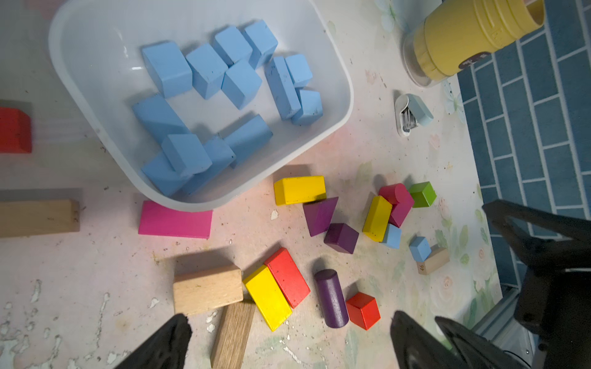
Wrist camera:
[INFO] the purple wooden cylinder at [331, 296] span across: 2.9 cm
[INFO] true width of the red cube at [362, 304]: 4.2 cm
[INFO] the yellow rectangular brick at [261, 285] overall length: 6.3 cm
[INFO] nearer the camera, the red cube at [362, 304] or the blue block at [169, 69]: The blue block
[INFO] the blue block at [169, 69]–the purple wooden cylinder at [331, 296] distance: 27.8 cm
